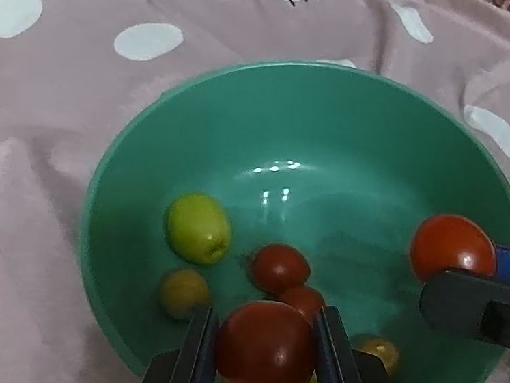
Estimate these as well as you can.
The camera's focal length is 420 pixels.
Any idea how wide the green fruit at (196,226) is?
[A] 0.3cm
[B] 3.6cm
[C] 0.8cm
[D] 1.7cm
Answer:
[B] 3.6cm
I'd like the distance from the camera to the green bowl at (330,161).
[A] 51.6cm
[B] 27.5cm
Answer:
[B] 27.5cm
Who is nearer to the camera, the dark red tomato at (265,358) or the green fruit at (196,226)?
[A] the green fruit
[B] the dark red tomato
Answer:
[B] the dark red tomato
